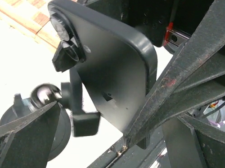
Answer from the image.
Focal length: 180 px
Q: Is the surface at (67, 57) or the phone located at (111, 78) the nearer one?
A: I'd say the phone located at (111, 78).
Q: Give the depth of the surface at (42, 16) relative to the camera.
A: Looks like 35.9 centimeters.
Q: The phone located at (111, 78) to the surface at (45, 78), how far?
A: Just about 27.5 centimeters.
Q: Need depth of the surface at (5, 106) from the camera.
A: I'd estimate 29.4 centimeters.
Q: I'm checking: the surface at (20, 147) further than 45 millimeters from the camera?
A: Yes.
